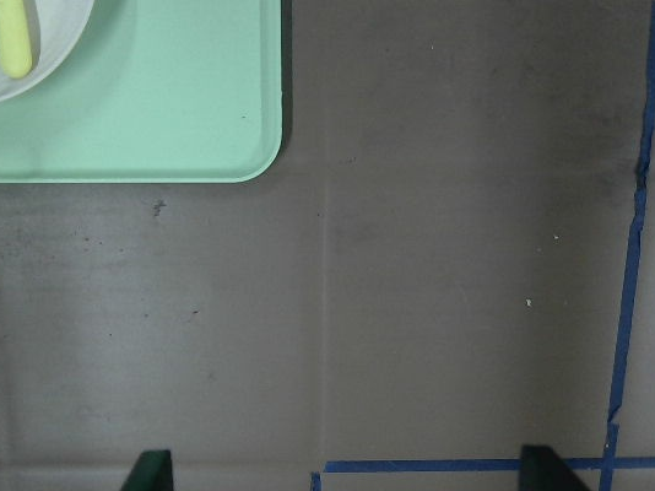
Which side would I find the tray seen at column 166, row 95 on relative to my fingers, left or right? left
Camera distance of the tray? roughly 40.0cm
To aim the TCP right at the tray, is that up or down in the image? up
